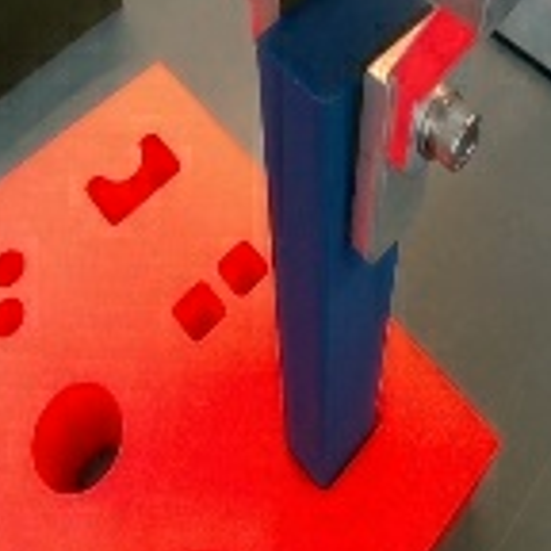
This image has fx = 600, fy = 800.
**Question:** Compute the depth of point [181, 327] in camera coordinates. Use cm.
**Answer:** Maybe 26.0 cm.

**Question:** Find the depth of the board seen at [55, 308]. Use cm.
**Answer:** Maybe 26.4 cm.

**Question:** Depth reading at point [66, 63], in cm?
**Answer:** 40.8 cm, roughly.

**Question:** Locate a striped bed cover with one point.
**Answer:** No striped bed cover in view, so I can't say.

